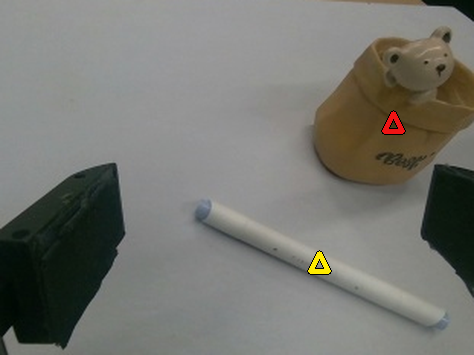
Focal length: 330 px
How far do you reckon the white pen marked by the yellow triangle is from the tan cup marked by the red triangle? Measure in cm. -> 9.0 cm
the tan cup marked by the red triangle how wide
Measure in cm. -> 9.6 cm
